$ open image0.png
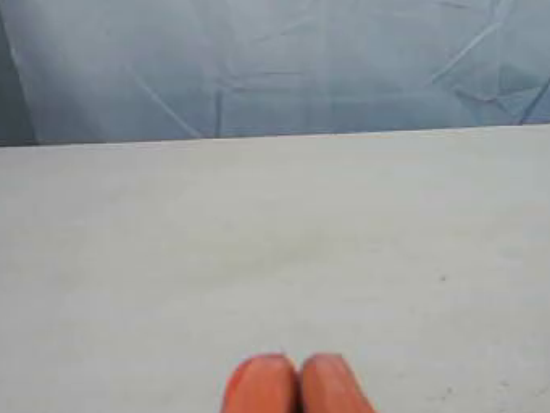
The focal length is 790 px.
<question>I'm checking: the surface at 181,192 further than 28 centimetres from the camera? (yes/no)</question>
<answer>yes</answer>
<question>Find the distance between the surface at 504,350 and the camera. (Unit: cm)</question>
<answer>43</answer>
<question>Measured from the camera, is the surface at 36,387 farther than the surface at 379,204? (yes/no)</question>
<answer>no</answer>
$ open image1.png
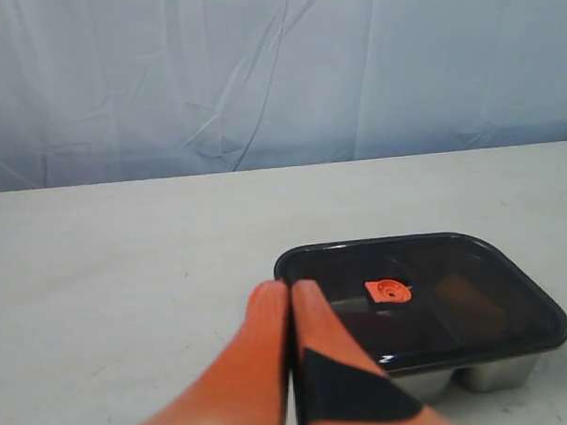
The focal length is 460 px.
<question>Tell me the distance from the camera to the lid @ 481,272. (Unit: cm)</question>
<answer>45</answer>
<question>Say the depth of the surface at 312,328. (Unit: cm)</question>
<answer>9</answer>
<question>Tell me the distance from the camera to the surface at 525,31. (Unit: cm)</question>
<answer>79</answer>
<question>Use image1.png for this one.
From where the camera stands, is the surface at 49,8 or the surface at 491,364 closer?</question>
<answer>surface at 491,364</answer>
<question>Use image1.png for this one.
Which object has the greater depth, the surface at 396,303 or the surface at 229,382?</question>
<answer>surface at 396,303</answer>
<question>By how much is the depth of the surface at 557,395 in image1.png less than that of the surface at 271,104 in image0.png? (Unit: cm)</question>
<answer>38</answer>
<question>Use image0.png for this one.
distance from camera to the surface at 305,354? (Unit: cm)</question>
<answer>44</answer>
